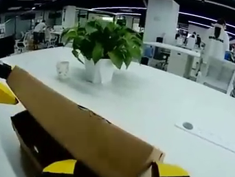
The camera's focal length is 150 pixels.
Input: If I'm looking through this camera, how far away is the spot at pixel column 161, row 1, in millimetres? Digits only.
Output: 4657
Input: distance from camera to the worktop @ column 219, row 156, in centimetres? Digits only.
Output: 31.1
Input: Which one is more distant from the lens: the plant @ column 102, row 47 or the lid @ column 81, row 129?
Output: plant
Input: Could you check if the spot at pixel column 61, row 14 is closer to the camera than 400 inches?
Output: yep
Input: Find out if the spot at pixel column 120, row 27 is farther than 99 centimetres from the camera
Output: nope
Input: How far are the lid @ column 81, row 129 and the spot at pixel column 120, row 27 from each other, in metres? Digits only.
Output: 0.569
